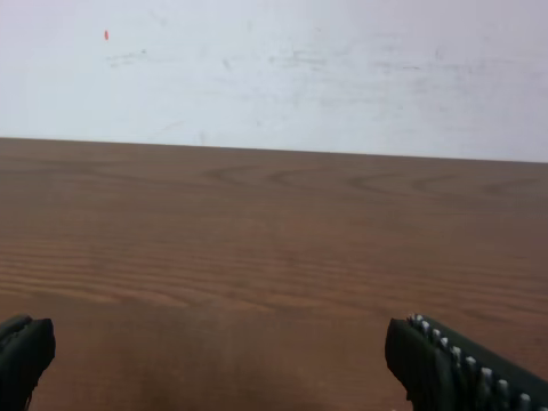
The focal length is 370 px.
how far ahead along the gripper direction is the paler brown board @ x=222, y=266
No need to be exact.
Along the tool axis, the paler brown board @ x=222, y=266 sits beyond the tool tip by 0.23 metres.

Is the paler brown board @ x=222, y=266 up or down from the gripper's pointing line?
In the gripper's frame, pointing straight at the paler brown board @ x=222, y=266 requires the gripper to move down.

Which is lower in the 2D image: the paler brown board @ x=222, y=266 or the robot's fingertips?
The robot's fingertips are lower in the 2D image.

